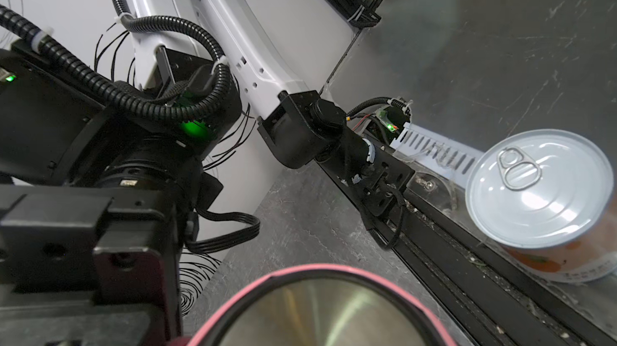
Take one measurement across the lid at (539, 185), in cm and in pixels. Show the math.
Physical size: about 7.4 cm
Edge pixels: (539, 130), (539, 247)
Size in the image = 247 - 130 = 117 px
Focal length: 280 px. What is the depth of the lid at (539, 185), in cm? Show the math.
Distance = focal length * physical size / size in the image = 280 * 7.4 / 117 = 17.7 cm
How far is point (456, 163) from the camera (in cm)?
30.1
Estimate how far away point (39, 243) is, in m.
0.092
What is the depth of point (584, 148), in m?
0.162
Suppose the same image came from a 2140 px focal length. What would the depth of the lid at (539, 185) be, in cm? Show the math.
Distance = focal length * physical size / size in the image = 2140 * 7.4 / 117 = 135.4 cm
